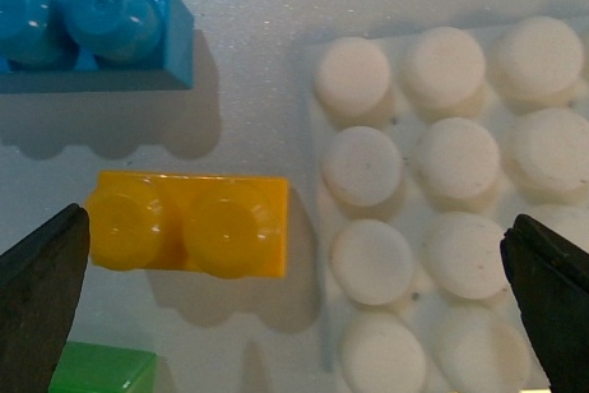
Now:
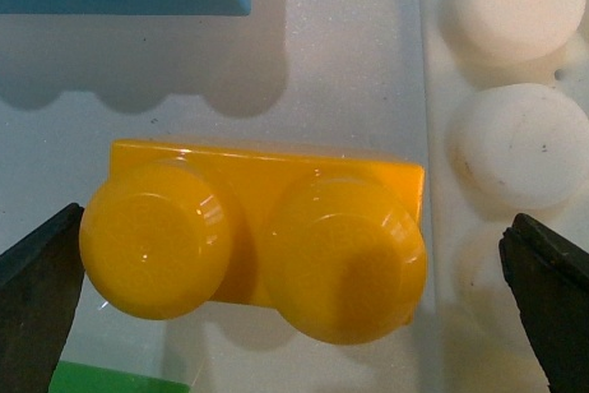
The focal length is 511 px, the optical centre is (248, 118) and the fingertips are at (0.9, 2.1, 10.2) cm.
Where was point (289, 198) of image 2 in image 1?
[201, 198]
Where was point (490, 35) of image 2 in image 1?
[333, 97]
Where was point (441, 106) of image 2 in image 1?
[317, 145]
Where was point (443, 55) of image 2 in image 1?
[316, 110]
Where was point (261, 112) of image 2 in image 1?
[204, 155]
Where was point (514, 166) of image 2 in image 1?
[350, 178]
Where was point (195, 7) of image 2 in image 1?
[155, 85]
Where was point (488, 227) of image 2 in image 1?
[351, 224]
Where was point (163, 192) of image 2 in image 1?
[127, 193]
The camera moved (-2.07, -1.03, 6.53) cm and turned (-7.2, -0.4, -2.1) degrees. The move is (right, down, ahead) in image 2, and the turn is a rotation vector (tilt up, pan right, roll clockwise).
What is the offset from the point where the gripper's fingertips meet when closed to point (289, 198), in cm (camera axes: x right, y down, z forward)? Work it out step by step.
Match in image 1: (201, 198)
Lens distortion: small
With the camera's turn undone = (201, 198) rotated by (7.2, 0.4, 2.1) degrees = (203, 131)
Disparity in x = 203 − 289 = -86 px
Pixels from centre = 203 − 248 = -45 px
Depth = (focal length × move right − pixels from centre × move ahead) / disparity = (511 × (-2.07) − (-45) × 6.53) / (-86) = (-1057.77 − (-293.85)) / (-86) = -763.92 / (-86) = 8.9 cm
Right of the camera = (x − centre x) × depth / focal length = (289 − 248) × 8.9 / 511 = 0.7 cm
Down from the camera = (y − centre y) × depth / focal length = (198 − 118) × 8.9 / 511 = 1.4 cm
From the fingertips = (right, down, depth) − fingertips = (0.7, 1.4, 8.9) − (0.9, 2.1, 10.2) = (-0.2, -0.7, -1.3) cm
Would the fingertips close on that exact spot? maybe
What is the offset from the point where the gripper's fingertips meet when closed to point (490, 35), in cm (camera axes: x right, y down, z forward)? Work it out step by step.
Match in image 1: (333, 97)
Lens distortion: small
With the camera's turn undone = (333, 97) rotated by (7.2, 0.4, 2.1) degrees = (340, 35)
Disparity in x = 340 − 490 = -150 px
Pixels from centre = 340 − 248 = 92 px
Depth = (focal length × move right − pixels from centre × move ahead) / disparity = (511 × (-2.07) − 92 × 6.53) / (-150) = (-1057.77 − 600.76) / (-150) = -1658.53 / (-150) = 11.1 cm
Right of the camera = (x − centre x) × depth / focal length = (490 − 248) × 11.1 / 511 = 5.3 cm
Down from the camera = (y − centre y) × depth / focal length = (35 − 118) × 11.1 / 511 = -1.8 cm
From the fingertips = (right, down, depth) − fingertips = (5.3, -1.8, 11.1) − (0.9, 2.1, 10.2) = (4.4, -3.9, 0.9) cm
Would the fingertips close on that exact spot? no
